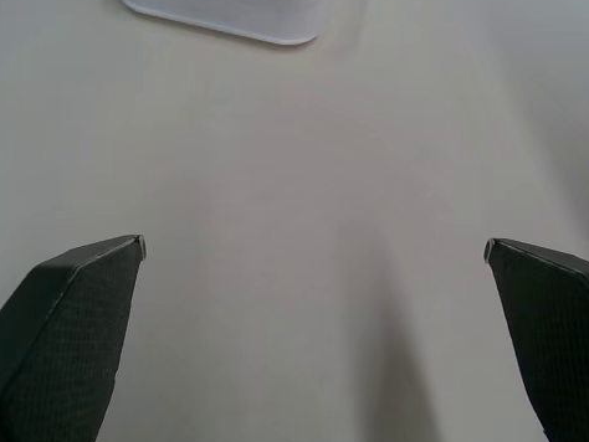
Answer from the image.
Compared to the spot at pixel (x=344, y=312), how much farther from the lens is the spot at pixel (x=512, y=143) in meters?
0.051m
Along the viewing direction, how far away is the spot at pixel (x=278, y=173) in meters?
0.158m
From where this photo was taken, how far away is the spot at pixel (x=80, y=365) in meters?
0.069m
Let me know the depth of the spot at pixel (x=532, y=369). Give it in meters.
0.083m
